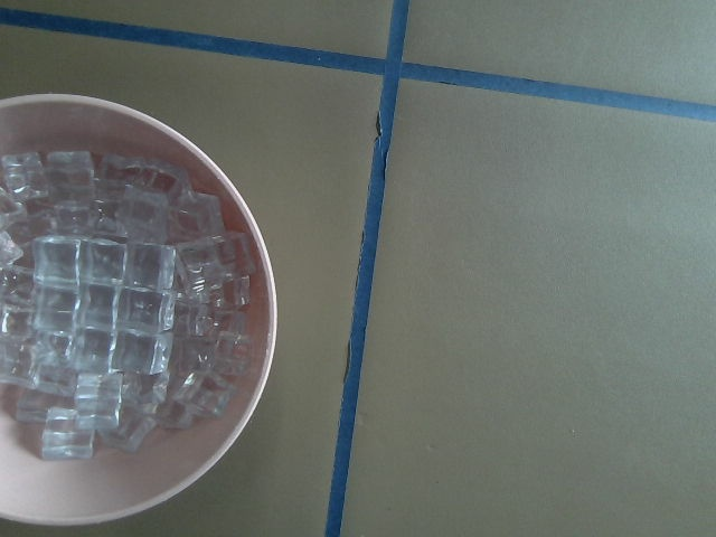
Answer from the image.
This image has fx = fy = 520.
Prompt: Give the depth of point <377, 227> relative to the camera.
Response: roughly 337 millimetres

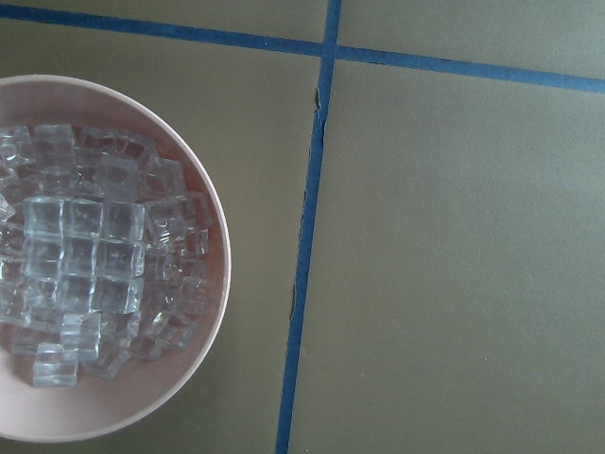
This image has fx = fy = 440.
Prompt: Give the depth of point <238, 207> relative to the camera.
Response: roughly 333 millimetres

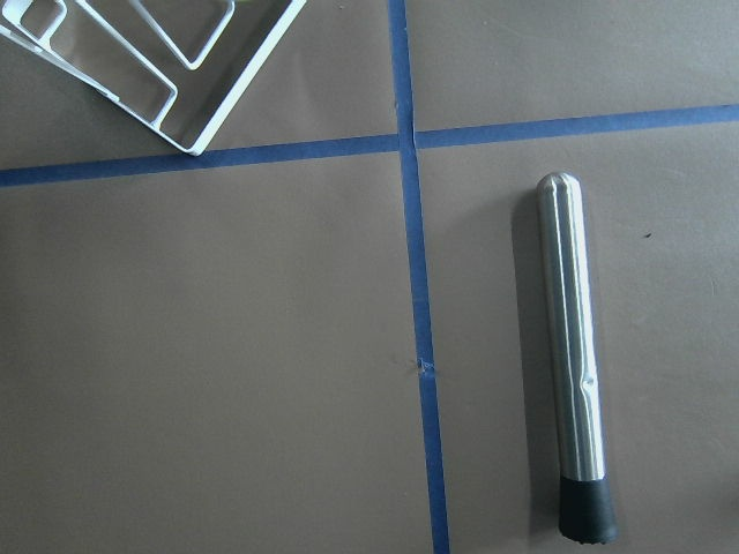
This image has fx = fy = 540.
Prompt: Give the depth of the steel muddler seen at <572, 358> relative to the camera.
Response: roughly 301 millimetres

